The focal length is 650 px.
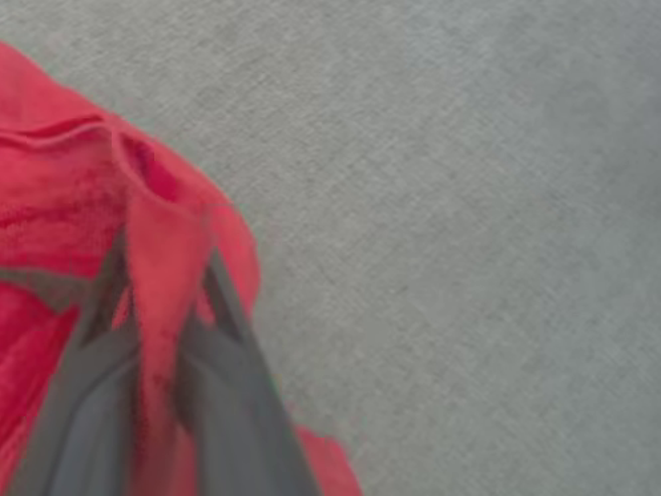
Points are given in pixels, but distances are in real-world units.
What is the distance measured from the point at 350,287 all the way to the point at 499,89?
0.114m

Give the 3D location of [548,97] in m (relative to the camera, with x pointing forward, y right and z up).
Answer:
(0.284, 0.087, 0.062)

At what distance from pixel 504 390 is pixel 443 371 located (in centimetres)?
2.1

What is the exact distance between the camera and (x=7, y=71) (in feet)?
0.557

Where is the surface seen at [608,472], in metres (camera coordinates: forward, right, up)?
(0.231, 0.086, -0.071)

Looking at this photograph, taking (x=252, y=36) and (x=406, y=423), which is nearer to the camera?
(x=406, y=423)

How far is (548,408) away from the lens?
231mm

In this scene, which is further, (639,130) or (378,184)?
(639,130)

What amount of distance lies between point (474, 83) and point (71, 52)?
0.161 metres

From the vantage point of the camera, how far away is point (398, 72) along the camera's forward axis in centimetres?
26.6

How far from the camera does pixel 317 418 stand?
0.662 feet

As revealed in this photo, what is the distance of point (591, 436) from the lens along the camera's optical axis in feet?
0.764

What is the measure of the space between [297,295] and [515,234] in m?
0.087

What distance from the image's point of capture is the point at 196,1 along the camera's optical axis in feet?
0.842

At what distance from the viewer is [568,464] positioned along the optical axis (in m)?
0.226

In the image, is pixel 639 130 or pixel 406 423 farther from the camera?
pixel 639 130

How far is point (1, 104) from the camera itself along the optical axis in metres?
0.164

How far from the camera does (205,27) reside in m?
0.251

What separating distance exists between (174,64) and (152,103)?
0.82 inches

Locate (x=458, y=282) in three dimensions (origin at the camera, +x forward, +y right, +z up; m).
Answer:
(0.236, 0.042, -0.011)

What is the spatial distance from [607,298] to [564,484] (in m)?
0.069
